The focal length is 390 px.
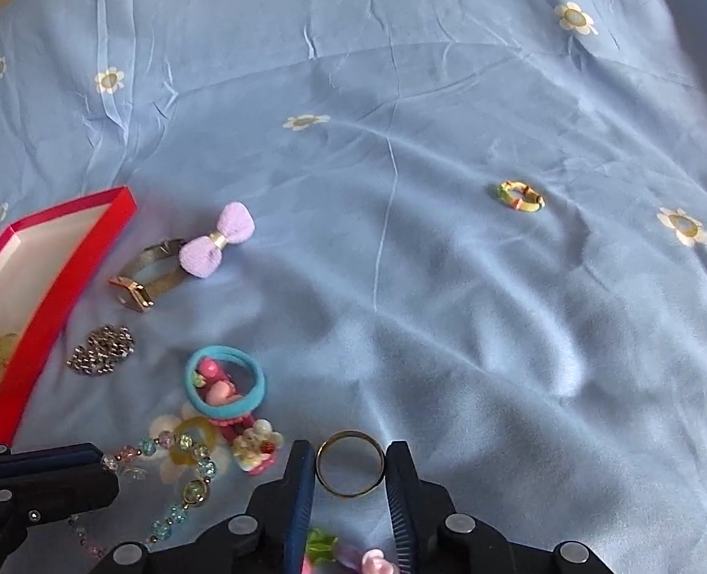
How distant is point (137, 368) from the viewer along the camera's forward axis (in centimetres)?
17.9

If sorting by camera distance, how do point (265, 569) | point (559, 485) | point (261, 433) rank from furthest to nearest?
point (261, 433)
point (559, 485)
point (265, 569)

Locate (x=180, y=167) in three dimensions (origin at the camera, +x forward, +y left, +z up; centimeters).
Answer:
(33.9, 16.6, 12.3)

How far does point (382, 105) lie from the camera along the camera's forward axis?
34.0cm

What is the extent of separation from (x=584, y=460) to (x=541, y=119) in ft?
1.018

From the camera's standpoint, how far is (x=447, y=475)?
11.5 cm

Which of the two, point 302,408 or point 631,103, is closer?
point 302,408

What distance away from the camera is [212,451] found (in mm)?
138

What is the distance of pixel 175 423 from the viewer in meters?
0.151

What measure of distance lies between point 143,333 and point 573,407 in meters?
0.221

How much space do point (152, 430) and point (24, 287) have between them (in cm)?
26.2

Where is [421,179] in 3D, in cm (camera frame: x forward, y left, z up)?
(24.4, -4.4, 7.2)

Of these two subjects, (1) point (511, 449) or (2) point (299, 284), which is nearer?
(1) point (511, 449)

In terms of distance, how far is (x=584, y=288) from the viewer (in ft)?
0.531

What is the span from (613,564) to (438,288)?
0.449 feet

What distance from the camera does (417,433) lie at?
0.129m

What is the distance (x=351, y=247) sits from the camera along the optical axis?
0.209 metres
